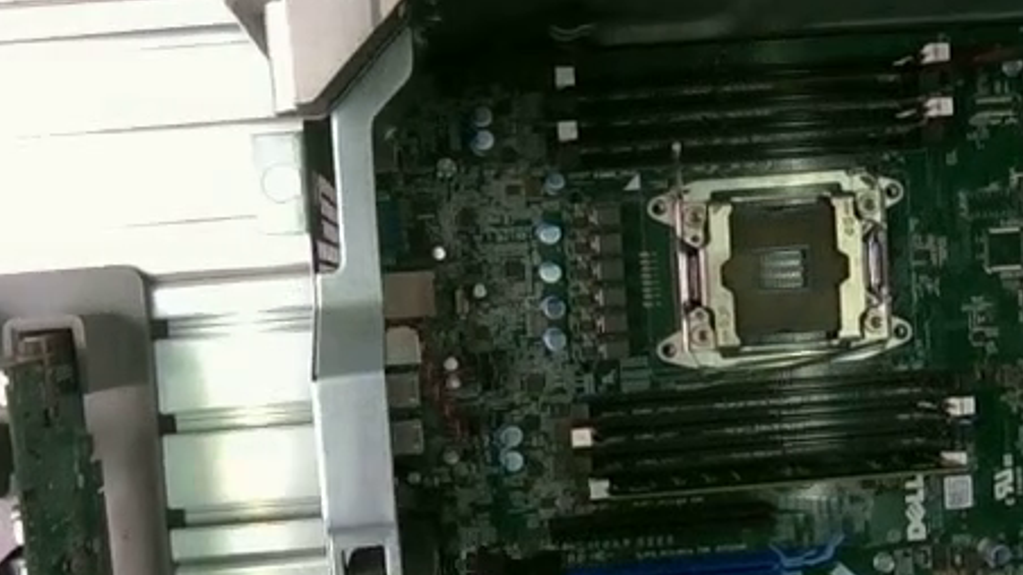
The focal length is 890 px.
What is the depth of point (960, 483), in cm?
35.8
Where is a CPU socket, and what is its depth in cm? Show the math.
Location: (779, 256)
Edge pixels: (675, 276), (885, 262)
Apparent span = sqrt((885 - 675)^2 + (276 - 262)^2) = 210 px
True span: about 8.4 cm
Depth = focal length * true span / apparent span = 890 * 8.4 / 210 = 35.6 cm
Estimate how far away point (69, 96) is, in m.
0.364
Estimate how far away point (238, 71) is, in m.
0.363
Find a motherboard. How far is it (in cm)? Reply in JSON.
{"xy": [761, 320], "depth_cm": 35.1}
